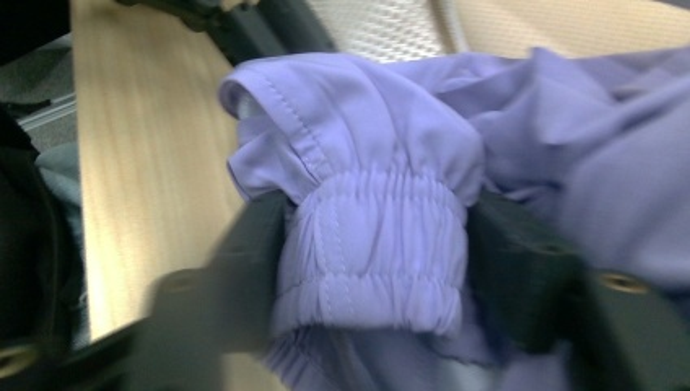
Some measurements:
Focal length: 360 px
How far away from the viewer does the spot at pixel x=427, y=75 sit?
About 11.9cm
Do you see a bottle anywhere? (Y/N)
N
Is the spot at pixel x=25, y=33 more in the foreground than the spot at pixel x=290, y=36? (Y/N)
N
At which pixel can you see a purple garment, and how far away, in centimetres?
x=555, y=163, 8.8cm
